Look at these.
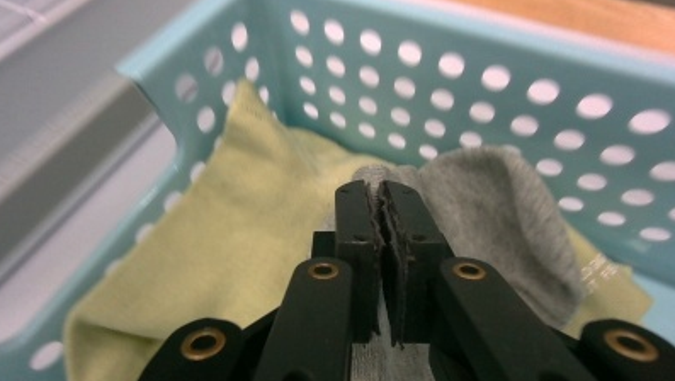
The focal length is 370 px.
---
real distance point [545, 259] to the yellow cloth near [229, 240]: 0.108 m
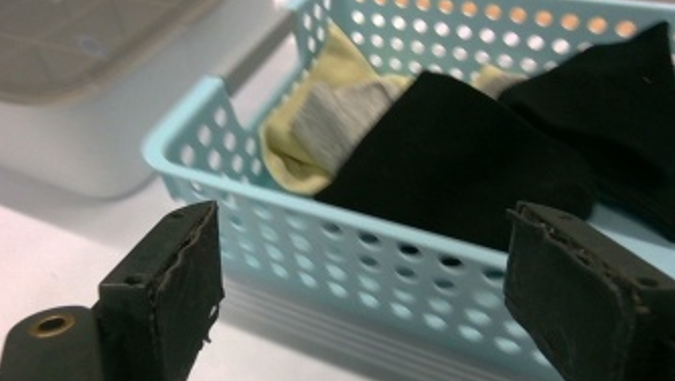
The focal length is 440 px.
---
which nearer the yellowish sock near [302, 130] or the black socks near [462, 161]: the black socks
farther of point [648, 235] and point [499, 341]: point [648, 235]
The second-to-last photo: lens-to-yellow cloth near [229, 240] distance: 0.144 m
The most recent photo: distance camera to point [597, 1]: 0.258 m
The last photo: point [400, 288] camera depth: 0.181 m
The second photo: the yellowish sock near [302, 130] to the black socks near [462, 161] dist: 0.093 m
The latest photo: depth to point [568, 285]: 0.077 m
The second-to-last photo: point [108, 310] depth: 0.118 m
